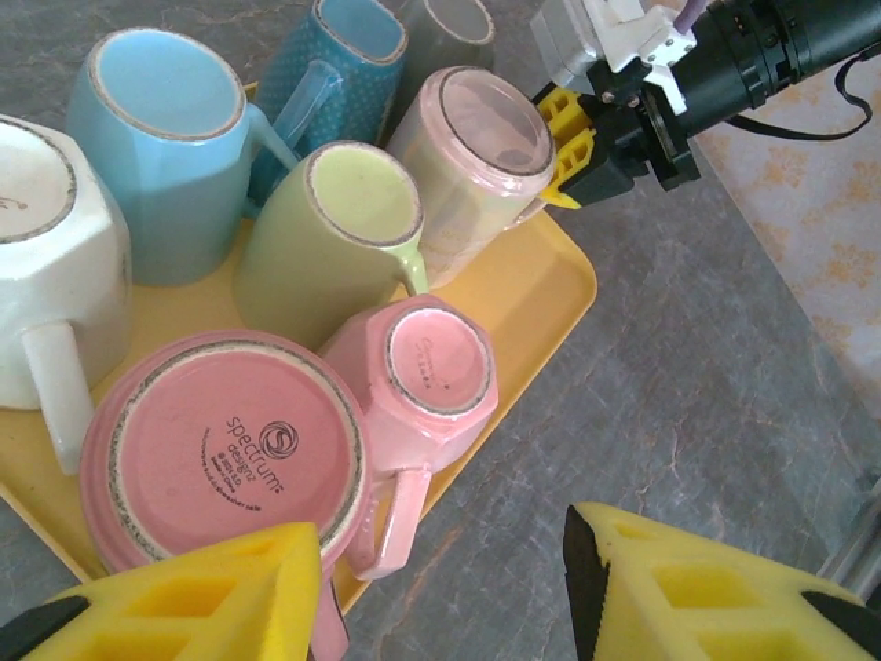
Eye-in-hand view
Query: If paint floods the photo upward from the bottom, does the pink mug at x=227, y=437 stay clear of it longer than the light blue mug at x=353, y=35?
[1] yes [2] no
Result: 2
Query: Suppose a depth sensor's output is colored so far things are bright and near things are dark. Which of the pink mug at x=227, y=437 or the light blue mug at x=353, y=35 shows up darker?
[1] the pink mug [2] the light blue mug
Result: 1
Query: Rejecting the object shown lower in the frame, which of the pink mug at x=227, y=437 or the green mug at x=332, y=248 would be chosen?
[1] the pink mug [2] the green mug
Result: 2
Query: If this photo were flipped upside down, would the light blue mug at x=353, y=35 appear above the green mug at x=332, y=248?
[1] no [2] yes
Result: 1
